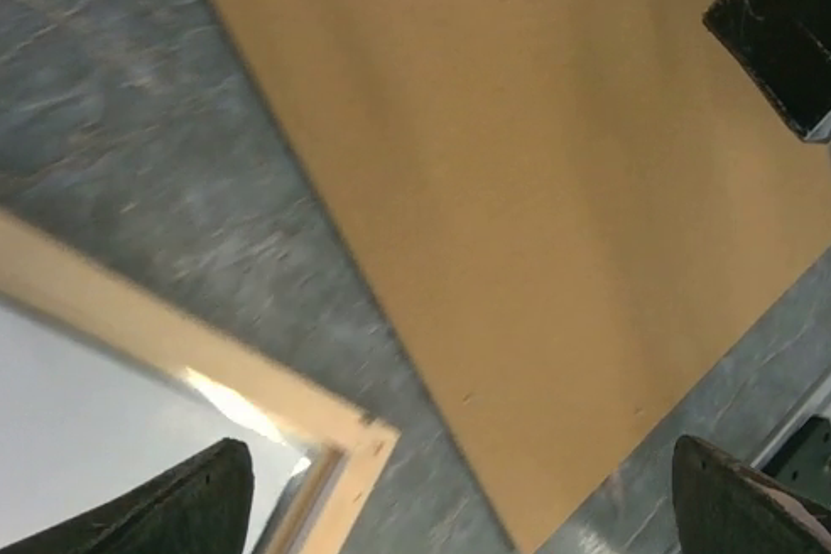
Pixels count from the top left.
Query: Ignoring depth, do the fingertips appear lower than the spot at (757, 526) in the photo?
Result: no
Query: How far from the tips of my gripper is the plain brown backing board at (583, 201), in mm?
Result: 216
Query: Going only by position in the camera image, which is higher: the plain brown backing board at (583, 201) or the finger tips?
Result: the plain brown backing board at (583, 201)
